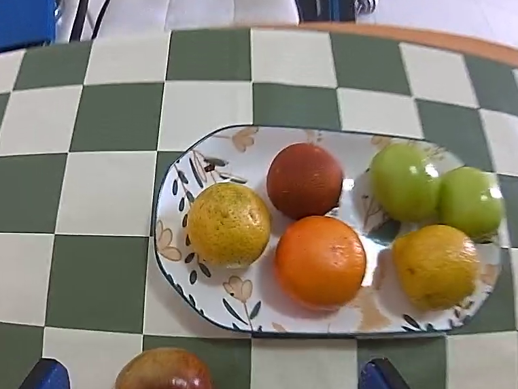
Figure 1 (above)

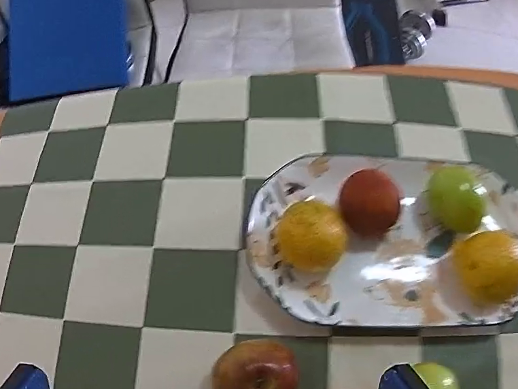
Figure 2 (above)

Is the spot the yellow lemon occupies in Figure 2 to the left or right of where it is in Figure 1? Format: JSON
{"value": "left"}

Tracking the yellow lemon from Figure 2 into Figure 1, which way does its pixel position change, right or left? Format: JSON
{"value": "right"}

